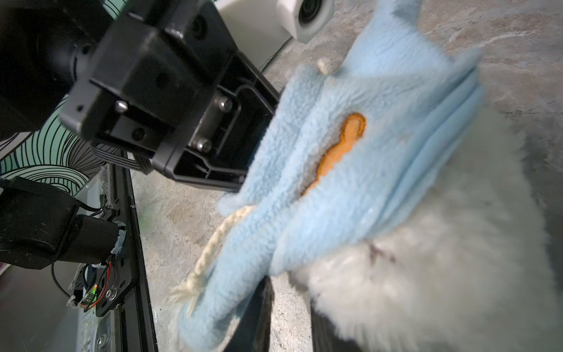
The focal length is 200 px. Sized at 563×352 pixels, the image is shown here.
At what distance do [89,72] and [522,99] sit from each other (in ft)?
0.99

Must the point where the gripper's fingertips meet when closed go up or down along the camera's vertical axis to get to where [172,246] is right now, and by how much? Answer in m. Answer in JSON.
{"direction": "down", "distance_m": 0.050}

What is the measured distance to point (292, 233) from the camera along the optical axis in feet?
0.21

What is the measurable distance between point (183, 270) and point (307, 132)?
276 millimetres

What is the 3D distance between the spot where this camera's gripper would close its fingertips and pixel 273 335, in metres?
0.12

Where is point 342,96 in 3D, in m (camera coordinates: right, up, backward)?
(0.017, 0.024, -0.066)

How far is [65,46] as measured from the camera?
11.1 cm

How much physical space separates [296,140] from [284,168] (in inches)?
0.41

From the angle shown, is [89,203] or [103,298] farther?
[89,203]

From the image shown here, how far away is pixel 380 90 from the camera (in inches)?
2.56

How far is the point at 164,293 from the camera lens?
10.11 inches

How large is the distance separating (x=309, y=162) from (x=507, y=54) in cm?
27.8

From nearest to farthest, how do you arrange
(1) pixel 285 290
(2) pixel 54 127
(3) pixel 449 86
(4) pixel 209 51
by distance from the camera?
(3) pixel 449 86, (4) pixel 209 51, (1) pixel 285 290, (2) pixel 54 127

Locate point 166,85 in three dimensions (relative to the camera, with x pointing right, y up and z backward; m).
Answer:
(-0.050, 0.033, -0.079)

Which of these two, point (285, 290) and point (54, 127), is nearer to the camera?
point (285, 290)

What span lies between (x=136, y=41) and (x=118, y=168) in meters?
0.55

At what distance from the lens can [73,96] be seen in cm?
7.0

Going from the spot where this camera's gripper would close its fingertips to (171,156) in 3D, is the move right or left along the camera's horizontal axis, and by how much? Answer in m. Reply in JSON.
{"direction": "left", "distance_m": 0.053}

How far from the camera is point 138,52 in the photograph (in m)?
0.07

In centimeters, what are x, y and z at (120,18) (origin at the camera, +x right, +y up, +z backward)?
(-6.2, 5.2, -7.2)

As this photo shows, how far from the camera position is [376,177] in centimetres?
5.5

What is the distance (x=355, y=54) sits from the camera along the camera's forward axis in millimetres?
83

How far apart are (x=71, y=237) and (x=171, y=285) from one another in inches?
6.14

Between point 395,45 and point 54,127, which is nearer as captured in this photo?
point 395,45

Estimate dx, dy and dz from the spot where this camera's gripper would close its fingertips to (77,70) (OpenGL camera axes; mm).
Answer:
(-117, 104, -15)

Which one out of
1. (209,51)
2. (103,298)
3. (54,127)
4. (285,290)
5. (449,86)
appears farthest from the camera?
(54,127)

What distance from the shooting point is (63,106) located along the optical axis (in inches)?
2.76
